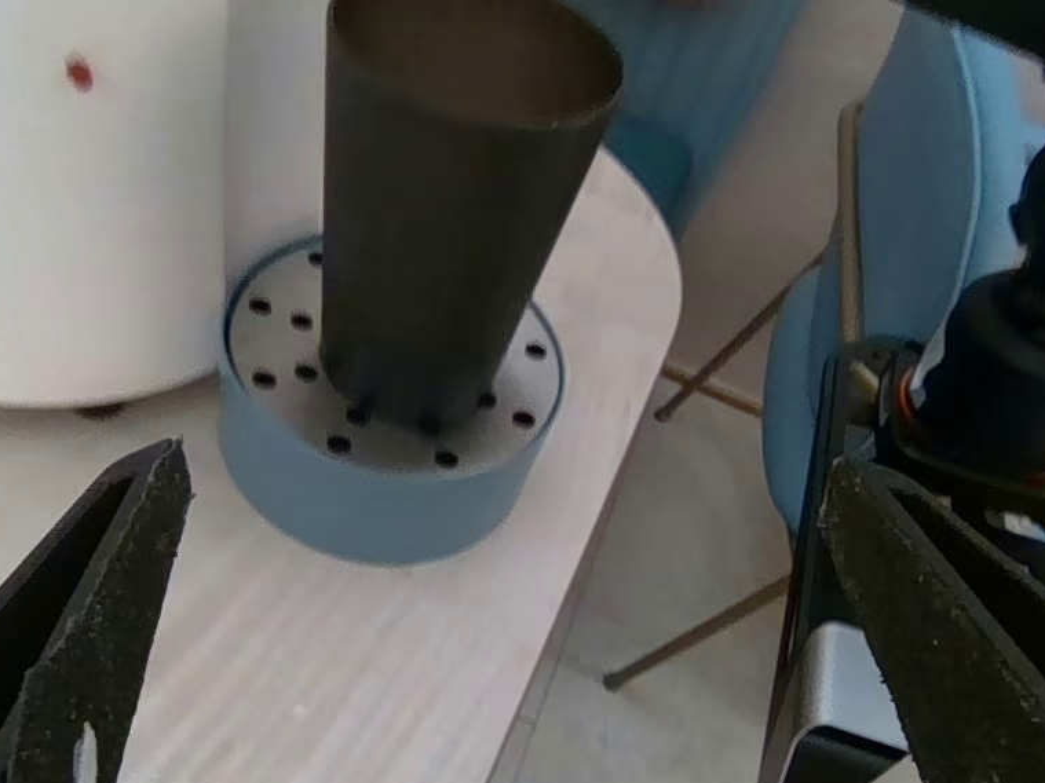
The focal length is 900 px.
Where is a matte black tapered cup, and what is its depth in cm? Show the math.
Position in the image: (471, 80)
Edges: (325, 211), (566, 215)
Apparent size = √((566 − 325)² + (215 − 211)²) = 241 px
Physical size ≈ 6.5 cm
Depth = focal length × physical size ÷ apparent size = 900 × 6.5 ÷ 241 = 24.3 cm
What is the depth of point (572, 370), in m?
0.40
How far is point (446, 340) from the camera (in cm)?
26.3
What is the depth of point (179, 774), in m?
0.26
